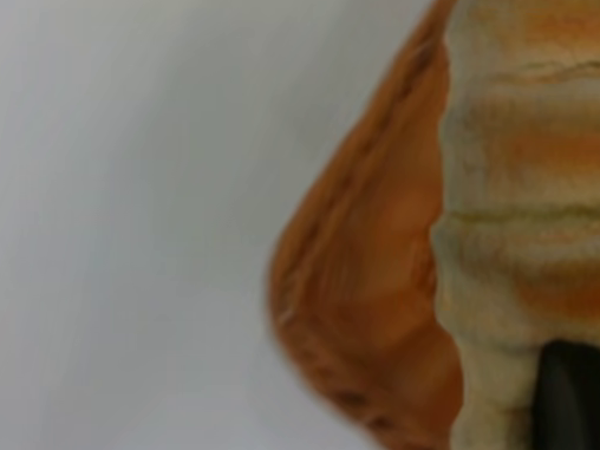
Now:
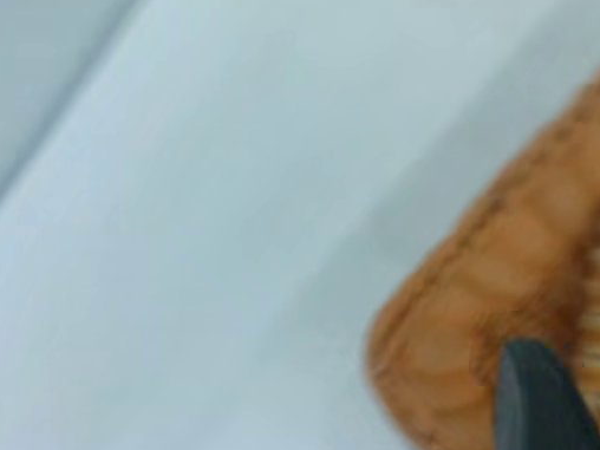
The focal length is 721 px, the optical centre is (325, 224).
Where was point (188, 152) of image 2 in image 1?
[37, 56]
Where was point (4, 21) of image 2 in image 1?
out of view
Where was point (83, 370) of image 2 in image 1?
out of view
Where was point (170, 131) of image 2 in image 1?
[10, 32]
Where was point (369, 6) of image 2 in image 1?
out of view
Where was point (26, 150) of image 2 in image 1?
out of view
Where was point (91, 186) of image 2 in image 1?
out of view
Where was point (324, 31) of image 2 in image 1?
out of view
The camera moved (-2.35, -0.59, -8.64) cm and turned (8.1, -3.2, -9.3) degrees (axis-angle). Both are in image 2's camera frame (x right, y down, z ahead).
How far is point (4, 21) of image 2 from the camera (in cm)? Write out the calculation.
In image 1: out of view, so can't triangulate
Depth by eye ≈ 44.6 cm
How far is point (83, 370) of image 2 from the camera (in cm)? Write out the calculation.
In image 1: out of view, so can't triangulate
Depth by eye ≈ 47.6 cm
